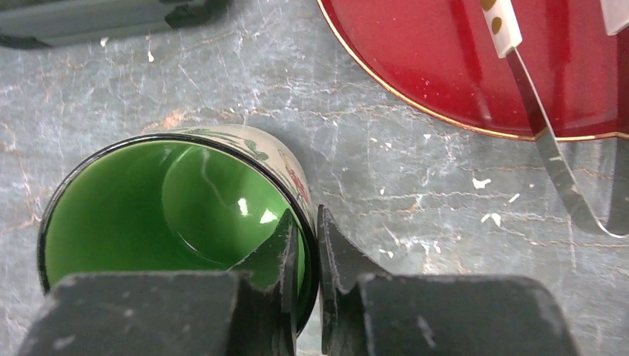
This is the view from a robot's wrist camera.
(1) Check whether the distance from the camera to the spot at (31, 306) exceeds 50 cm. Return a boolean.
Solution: False
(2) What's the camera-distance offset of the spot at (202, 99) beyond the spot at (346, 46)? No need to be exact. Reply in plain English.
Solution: Estimated 5 cm.
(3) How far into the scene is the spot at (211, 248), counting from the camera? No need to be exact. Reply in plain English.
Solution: Around 18 cm.
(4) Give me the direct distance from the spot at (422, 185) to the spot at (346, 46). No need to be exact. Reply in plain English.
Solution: About 10 cm apart.
